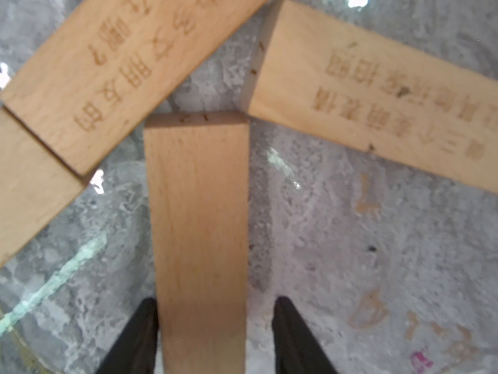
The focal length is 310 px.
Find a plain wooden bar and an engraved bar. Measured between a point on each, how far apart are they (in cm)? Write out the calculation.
Plain wooden bar: pixel (200, 233), depth ≈ 7.8 cm
Engraved bar: pixel (400, 95), depth ≈ 7.2 cm
Offset across the image ≈ 5.7 cm
Depth offset = 7.8 - 7.2 = 0.6 cm
Straight-line distance = sqrt(offset across the image^2 + depth offset^2) = sqrt(5.7^2 + 0.6^2) = 5.7 cm
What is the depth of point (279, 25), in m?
0.066
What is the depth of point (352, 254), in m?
0.102
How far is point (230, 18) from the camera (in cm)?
6.5
